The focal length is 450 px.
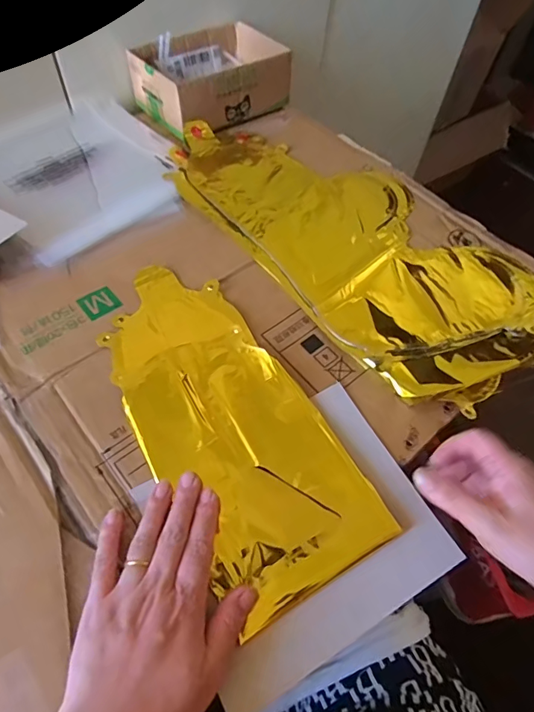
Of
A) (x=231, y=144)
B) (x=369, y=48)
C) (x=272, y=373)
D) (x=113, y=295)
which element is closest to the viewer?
(x=272, y=373)

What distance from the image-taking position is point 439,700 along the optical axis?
1.401 ft

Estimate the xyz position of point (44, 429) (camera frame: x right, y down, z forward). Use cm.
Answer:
(-18.1, 6.0, 36.2)

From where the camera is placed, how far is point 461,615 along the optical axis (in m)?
0.666

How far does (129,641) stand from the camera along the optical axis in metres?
0.261

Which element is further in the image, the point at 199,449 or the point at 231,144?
the point at 231,144

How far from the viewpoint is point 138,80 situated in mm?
602

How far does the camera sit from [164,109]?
23.06 inches

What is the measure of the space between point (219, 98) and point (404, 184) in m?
0.266

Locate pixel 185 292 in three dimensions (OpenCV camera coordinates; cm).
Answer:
(-8.0, -6.3, 44.0)

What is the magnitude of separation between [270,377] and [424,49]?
1.302 meters

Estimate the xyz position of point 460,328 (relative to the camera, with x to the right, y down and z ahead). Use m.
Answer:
(0.192, -0.027, 0.442)

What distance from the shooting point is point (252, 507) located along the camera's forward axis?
336mm

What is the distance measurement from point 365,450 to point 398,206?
32.8 cm

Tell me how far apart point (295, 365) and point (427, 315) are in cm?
15.0

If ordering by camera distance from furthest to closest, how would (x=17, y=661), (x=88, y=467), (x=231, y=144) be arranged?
(x=231, y=144), (x=88, y=467), (x=17, y=661)

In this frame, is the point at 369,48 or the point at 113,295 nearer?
the point at 113,295

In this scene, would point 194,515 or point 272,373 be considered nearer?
point 194,515

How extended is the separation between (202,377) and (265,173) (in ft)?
1.005

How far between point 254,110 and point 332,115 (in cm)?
104.9

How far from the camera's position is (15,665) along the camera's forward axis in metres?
0.277

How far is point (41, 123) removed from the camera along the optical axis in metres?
0.634

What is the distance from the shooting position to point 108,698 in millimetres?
238
